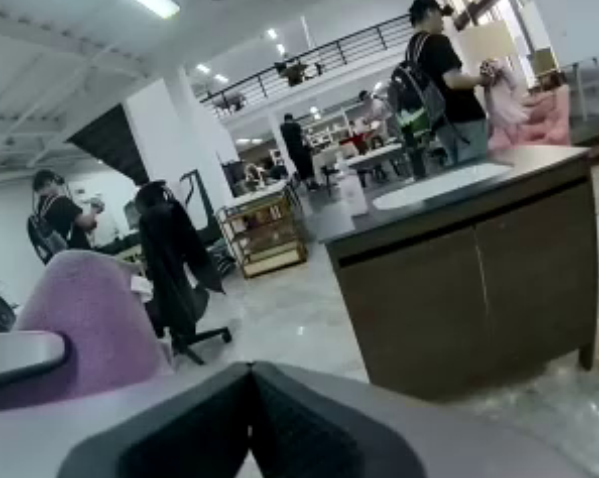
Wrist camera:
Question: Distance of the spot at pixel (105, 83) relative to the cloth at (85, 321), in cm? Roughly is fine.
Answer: It's about 437 centimeters.

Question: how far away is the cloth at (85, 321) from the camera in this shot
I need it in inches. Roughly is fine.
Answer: The depth is 8 inches.

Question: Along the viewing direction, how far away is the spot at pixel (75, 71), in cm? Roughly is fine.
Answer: Somewhere near 243 centimeters.

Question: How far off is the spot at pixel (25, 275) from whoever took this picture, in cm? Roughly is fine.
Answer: It's 358 centimeters away.

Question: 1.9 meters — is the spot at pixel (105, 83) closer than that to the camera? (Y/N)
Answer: N.

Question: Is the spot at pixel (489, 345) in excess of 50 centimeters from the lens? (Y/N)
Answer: Y.

